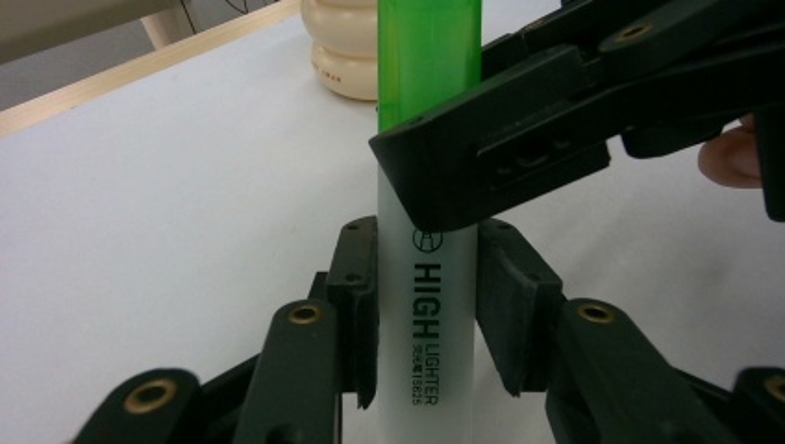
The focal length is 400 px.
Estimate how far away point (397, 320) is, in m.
0.088
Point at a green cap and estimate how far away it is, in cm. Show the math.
Pixel: (428, 56)
Endpoints: (378, 66), (480, 66)
Size in the image = 480 - 378 = 102 px
True size: about 2.0 cm
Distance = focal length * true size / size in the image = 400 * 2.0 / 102 = 7.8 cm
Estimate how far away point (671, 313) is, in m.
0.176
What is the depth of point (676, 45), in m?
0.066
